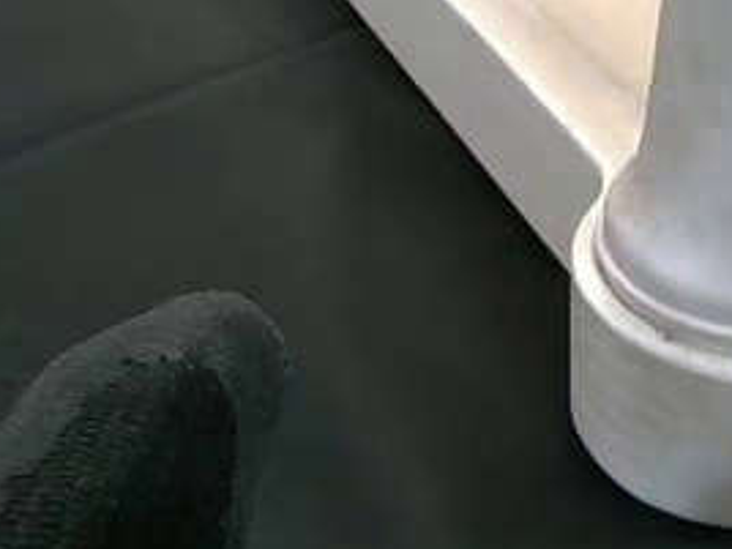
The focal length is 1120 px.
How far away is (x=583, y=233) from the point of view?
6.98 inches

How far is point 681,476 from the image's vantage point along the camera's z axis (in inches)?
6.89

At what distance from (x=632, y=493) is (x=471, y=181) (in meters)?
0.098

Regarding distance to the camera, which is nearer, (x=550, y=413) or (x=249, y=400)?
(x=249, y=400)

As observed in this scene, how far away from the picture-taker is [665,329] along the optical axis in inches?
6.32

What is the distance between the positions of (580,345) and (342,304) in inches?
2.76

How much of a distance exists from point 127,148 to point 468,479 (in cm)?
13.8

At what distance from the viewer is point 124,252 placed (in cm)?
25.9

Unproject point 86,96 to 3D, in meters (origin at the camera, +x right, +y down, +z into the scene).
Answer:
(-0.075, -0.049, 0.316)

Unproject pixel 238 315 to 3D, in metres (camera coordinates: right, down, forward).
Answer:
(-0.010, 0.003, 0.095)

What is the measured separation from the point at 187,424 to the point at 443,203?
182 mm

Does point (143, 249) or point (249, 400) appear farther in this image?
point (143, 249)

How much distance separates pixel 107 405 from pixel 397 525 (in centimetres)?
12.4

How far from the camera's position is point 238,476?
0.292 ft

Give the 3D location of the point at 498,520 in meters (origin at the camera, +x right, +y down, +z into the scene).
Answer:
(0.023, 0.042, 0.193)

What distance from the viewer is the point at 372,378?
22.1cm

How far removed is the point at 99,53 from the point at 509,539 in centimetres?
20.6

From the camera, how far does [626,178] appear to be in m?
0.167

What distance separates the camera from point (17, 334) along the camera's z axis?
24.1 cm

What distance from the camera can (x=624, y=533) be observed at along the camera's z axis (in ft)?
0.615
